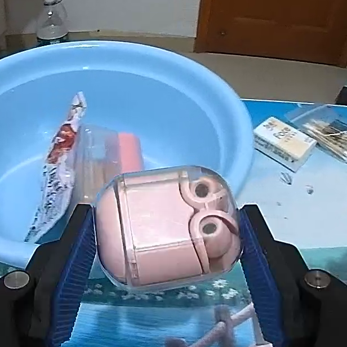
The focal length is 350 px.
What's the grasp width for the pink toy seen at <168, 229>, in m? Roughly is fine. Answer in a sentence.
The breadth of the pink toy seen at <168, 229> is about 0.04 meters.

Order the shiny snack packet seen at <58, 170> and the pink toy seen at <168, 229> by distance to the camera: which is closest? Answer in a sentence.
Between the shiny snack packet seen at <58, 170> and the pink toy seen at <168, 229>, the one that comes first in depth is the pink toy.

